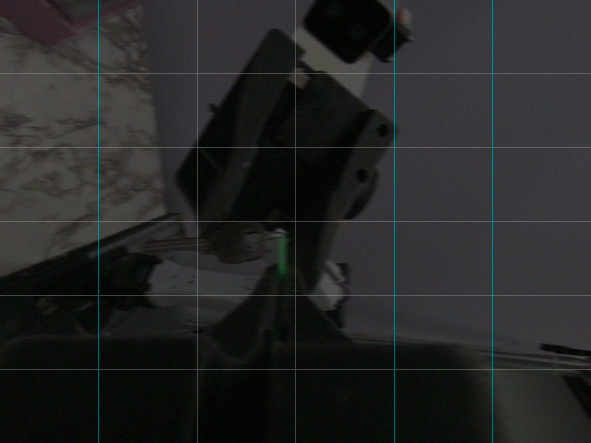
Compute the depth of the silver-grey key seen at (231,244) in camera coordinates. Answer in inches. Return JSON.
{"result_in": 5.9}
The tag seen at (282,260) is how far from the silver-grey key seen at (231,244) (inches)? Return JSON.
{"result_in": 1.0}
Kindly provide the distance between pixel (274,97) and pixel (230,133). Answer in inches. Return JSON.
{"result_in": 1.3}
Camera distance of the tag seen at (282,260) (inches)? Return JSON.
{"result_in": 5.5}
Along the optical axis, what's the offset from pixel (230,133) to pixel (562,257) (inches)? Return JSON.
{"result_in": 19.8}
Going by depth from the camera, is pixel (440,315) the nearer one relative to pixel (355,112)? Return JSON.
{"result": false}
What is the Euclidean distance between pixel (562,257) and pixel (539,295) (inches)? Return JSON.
{"result_in": 3.5}
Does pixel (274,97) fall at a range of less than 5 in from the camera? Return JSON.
{"result": false}
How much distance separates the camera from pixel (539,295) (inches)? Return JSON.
{"result_in": 28.9}
